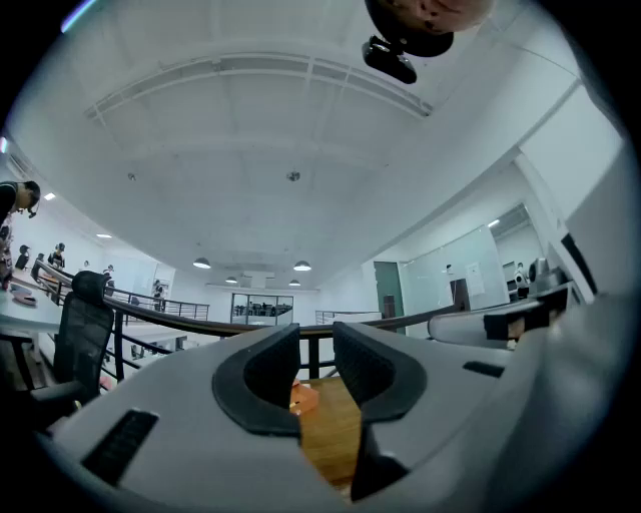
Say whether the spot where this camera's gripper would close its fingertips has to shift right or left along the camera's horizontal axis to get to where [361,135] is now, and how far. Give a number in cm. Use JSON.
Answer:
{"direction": "right", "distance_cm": 58.2}

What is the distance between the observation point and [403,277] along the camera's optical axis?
3816 mm

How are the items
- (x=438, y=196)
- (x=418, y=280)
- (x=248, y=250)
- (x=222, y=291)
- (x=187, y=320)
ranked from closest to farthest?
(x=187, y=320) → (x=438, y=196) → (x=418, y=280) → (x=248, y=250) → (x=222, y=291)

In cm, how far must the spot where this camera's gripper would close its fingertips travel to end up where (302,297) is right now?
709.1

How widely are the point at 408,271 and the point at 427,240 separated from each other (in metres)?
1.02

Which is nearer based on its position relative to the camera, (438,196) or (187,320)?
(187,320)

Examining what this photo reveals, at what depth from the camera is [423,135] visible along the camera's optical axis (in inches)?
63.49

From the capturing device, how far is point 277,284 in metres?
6.43

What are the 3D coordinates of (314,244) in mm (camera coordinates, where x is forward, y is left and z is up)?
(4548, 162, 300)

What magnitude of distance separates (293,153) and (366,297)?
10.831 ft

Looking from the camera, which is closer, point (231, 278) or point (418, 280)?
point (418, 280)

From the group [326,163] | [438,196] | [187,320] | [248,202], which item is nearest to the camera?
[187,320]

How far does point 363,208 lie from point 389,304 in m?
2.04

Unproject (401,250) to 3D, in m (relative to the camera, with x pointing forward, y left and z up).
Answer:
(3.972, -2.290, 0.109)

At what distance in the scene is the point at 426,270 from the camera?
337.2 centimetres

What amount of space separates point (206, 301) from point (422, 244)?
25.149 feet

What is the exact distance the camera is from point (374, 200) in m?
2.83

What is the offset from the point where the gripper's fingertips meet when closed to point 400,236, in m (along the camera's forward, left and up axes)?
(2.161, -1.287, 0.344)

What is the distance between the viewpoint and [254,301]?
6.20 m

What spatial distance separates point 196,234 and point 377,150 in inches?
185.01

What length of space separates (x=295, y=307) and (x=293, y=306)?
0.336 ft

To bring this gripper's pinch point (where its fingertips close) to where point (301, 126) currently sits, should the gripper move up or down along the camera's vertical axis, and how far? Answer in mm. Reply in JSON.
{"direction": "up", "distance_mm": 1808}

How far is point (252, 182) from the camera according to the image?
2.46 m

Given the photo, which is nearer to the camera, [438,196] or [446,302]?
[438,196]

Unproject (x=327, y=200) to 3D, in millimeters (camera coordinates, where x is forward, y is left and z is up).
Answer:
(3041, -140, 1129)

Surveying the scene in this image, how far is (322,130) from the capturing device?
1.76 meters

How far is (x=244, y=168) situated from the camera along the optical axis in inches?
85.77
